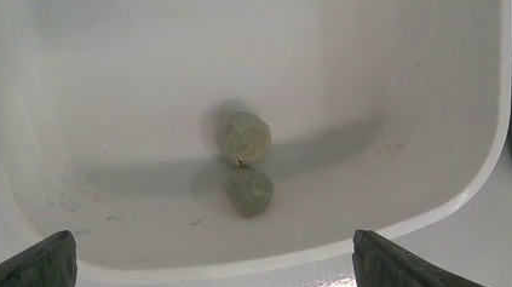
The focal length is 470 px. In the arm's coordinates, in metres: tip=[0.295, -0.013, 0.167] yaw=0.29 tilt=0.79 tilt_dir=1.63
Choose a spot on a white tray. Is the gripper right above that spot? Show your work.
White tray: pixel (113, 18)
Going straight down, the gripper lands at: (163, 188)
Offset right in the picture ≈ -0.028 m
Offset up in the picture ≈ 0.102 m
Picture right, in the arm's axes = (cos(yaw), sin(yaw)) = (cos(0.29), sin(0.29)) = (0.958, 0.286)
Picture up, in the arm's axes = (-sin(yaw), cos(yaw)) = (-0.286, 0.958)
Move = offset right · picture right + offset up · picture up = -0.028 · (0.958, 0.286) + 0.102 · (-0.286, 0.958) = (-0.056, 0.090) m
New position = tip + move = (0.295, -0.013) + (-0.056, 0.090) = (0.239, 0.077) m
Distance to move = √((-0.056)² + 0.090²) = 0.106 m
Lined up (within 0.02 m)? 0.106 ≥ 0.02, so no
